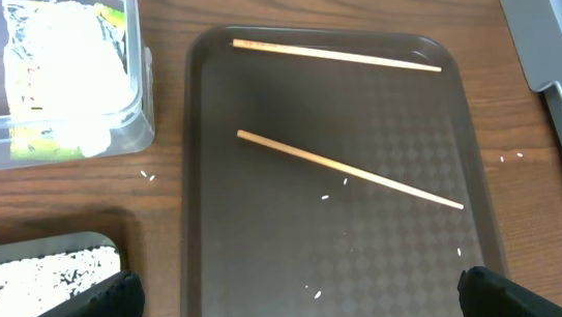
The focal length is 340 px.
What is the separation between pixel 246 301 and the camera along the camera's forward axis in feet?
0.937

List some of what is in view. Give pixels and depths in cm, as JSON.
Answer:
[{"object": "crumpled tissue", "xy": [62, 74], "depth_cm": 26.4}]

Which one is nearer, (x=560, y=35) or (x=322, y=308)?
(x=322, y=308)

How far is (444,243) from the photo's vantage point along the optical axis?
32.3cm

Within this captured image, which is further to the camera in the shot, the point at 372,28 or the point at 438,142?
the point at 372,28

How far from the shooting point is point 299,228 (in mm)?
312

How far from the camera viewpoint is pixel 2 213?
28.9cm

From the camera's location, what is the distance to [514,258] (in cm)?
32.8

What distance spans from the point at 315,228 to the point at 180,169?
137 millimetres

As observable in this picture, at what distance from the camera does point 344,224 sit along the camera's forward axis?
1.043 ft

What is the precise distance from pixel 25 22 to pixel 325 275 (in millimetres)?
316

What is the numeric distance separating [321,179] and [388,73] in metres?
0.155

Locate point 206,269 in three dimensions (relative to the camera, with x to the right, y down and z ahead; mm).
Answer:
(-64, 96, 291)

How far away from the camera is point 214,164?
32.2cm

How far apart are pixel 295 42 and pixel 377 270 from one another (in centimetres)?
25.6

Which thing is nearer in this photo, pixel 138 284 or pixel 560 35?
pixel 138 284

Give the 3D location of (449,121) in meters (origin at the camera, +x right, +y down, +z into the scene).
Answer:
(0.192, -0.042, 0.371)

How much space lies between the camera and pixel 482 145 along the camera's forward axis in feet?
1.209
